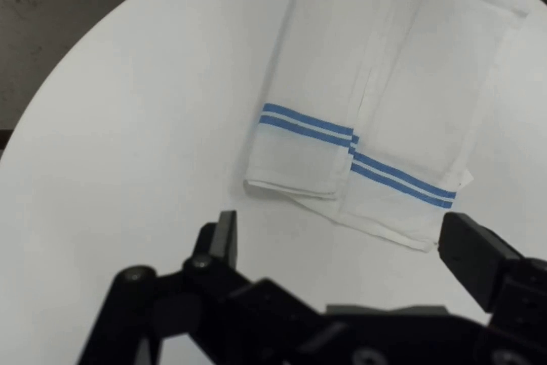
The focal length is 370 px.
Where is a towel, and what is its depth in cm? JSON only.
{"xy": [382, 185], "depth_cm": 47.1}
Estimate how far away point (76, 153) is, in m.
0.427
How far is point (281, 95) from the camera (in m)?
0.447
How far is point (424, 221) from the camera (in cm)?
48.1
